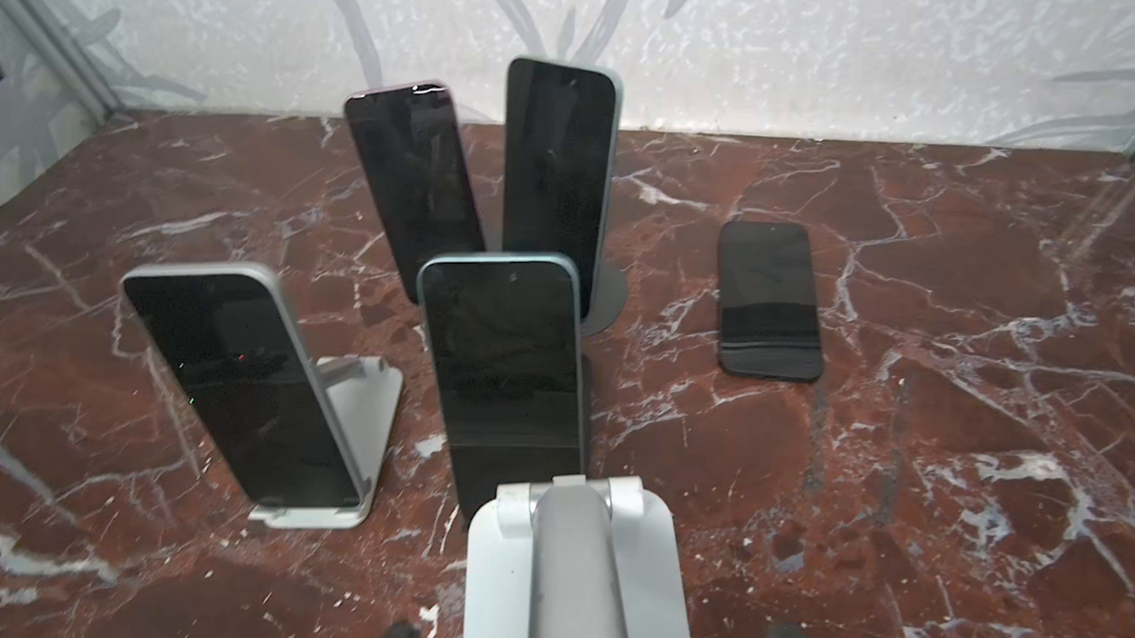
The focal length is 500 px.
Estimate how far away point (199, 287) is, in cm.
22.1
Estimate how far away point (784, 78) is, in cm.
51.3
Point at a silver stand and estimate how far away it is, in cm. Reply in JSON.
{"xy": [354, 403], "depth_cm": 35.2}
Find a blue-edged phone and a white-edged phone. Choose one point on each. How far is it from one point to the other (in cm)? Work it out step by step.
Blue-edged phone: at (501, 373), depth: about 24.2 cm
White-edged phone: at (238, 388), depth: about 25.1 cm
Offset across the image: about 13.3 cm
Depth offset = 25.1 - 24.2 = 0.9 cm
Distance = sqrt(offset across the image^2 + depth offset^2) = sqrt(13.3^2 + 0.9^2) = 13.3 cm
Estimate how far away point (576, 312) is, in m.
0.225
